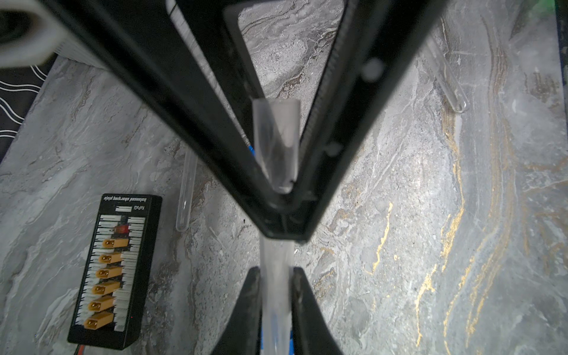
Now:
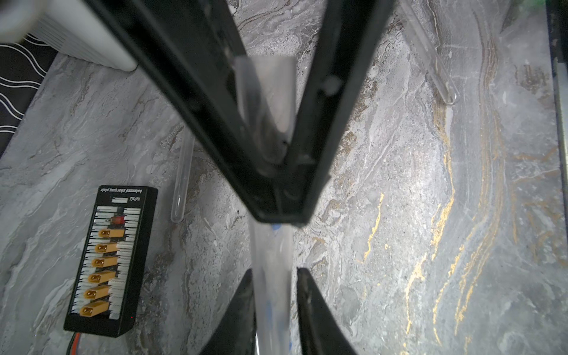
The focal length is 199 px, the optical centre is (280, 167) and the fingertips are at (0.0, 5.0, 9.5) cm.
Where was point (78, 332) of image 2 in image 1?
[82, 344]
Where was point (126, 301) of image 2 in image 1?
[131, 312]
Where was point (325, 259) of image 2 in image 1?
[333, 269]
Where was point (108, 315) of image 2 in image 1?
[113, 327]
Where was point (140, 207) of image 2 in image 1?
[145, 216]
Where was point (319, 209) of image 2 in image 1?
[327, 218]
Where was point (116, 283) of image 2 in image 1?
[120, 294]
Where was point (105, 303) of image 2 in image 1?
[110, 315]
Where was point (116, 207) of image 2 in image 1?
[119, 216]
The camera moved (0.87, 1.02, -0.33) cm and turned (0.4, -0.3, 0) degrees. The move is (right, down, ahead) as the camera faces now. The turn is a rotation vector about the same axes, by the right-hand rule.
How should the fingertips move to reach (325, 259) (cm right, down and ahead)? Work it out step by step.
Match in image 1: (333, 269)
Lens distortion: small
With the camera's turn undone = (333, 269) rotated by (-0.4, 0.3, 0) degrees = (334, 271)
Shift in y = 271 - 259 = 12 px
Pixels from centre = 271 - 167 = 104 px
Depth = (focal length * move down - pixels from centre * move ahead) / shift = (199 * 1.02 - 104 * (-0.33)) / 12 = (202.98 - (-34.32)) / 12 = 237.3 / 12 = 19.8 cm
Right of the camera: about 4.5 cm
Down from the camera: about 8.5 cm
From the fingertips = (right, down, depth) - fingertips = (4.5, 8.5, 19.8) - (0.0, 5.0, 9.5) = (4.5, 3.5, 10.3) cm
Is that point where the fingertips would close? no
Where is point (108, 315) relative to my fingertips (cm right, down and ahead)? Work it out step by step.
Match in image 1: (113, 327)
Lens distortion: small, but non-square pixels can throw off triangulation
Depth: about 20.3 cm
Right of the camera: about -17.6 cm
Down from the camera: about 14.2 cm
From the fingertips = (right, down, depth) - fingertips = (-17.6, 14.2, 20.3) - (0.0, 5.0, 9.5) = (-17.6, 9.2, 10.8) cm
Is that point where the fingertips would close? no
